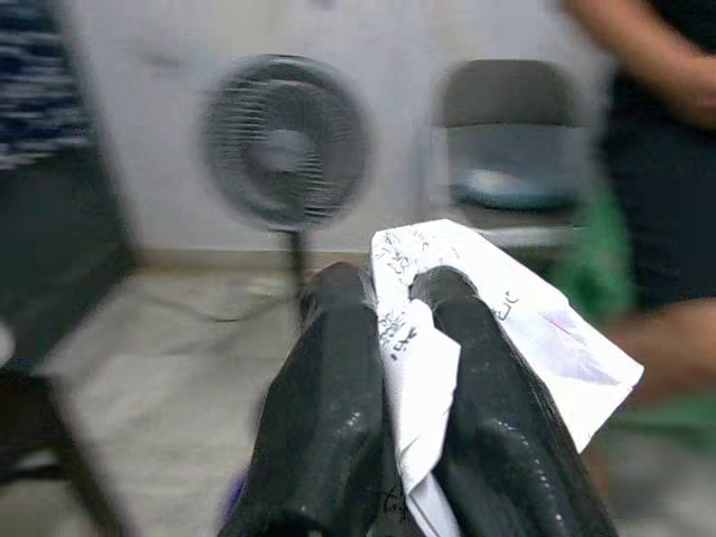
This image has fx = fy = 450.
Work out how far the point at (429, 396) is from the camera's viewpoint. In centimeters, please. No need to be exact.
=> Around 6 cm.
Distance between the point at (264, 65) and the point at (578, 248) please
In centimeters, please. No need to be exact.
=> It's about 75 cm.
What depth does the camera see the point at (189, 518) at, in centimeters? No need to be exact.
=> Approximately 91 cm.
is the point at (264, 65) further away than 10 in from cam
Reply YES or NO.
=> YES.
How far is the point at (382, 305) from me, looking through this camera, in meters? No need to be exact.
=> That's 0.08 m.
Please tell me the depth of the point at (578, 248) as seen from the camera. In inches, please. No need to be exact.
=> Depth: 39 in.
